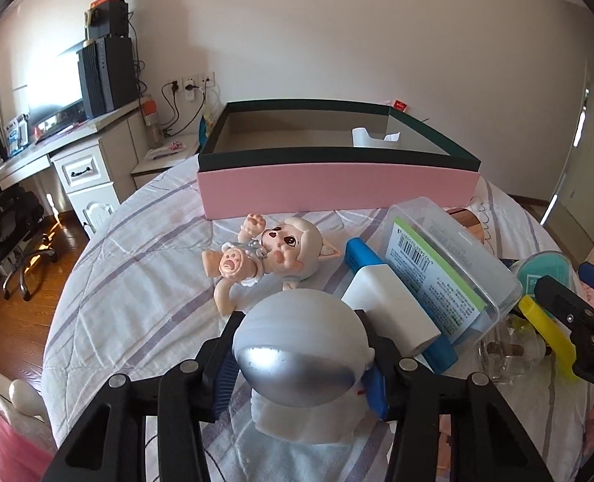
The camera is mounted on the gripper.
Input: Is the surface at (292, 331) or is the surface at (462, 339) the farther one from the camera?
[A] the surface at (292, 331)
[B] the surface at (462, 339)
Output: B
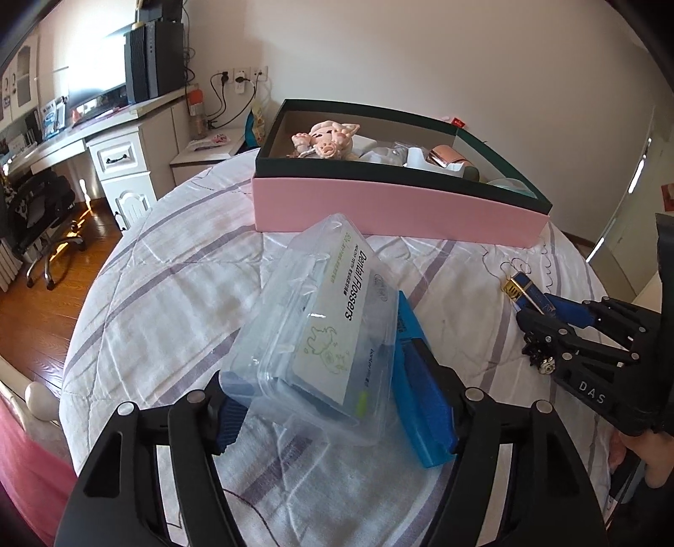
Input: Is the surface at (299, 454) or is the surface at (266, 397) the farther one from the camera?
[A] the surface at (299, 454)
[B] the surface at (266, 397)
Output: A
